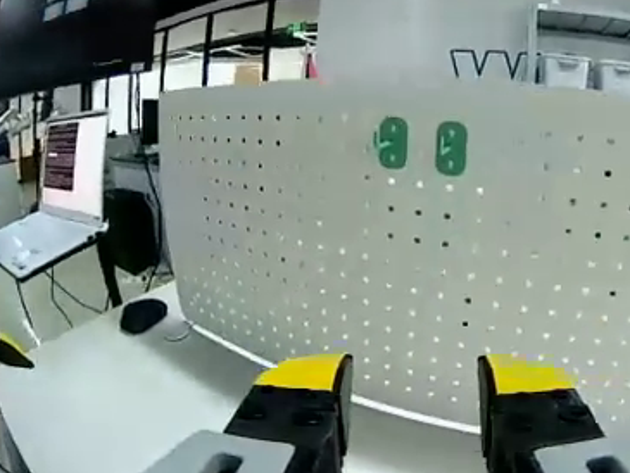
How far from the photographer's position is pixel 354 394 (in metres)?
0.427

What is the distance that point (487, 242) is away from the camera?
28.0 centimetres

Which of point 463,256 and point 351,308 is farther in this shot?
point 351,308

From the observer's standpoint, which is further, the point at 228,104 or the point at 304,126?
the point at 228,104

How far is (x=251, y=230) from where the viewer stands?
43.1cm

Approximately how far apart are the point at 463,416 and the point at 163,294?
22.97 inches

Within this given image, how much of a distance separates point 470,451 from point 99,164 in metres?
0.815

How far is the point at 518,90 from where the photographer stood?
0.229m

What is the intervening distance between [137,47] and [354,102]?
48.2cm

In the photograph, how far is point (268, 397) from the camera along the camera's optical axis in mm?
84

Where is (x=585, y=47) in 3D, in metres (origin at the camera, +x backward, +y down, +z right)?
(-1.781, -1.316, 1.849)

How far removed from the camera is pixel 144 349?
525 mm

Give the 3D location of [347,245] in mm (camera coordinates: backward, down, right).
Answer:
(-359, 9, 32)

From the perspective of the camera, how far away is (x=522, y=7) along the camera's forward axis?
195.3cm

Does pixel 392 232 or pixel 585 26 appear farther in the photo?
pixel 585 26

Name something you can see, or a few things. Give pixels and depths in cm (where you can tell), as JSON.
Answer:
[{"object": "laptop", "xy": [50, 237]}, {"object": "pegboard", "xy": [561, 244], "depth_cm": 24.5}]

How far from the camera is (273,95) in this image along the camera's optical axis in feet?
1.172

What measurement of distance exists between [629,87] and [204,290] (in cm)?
227.0
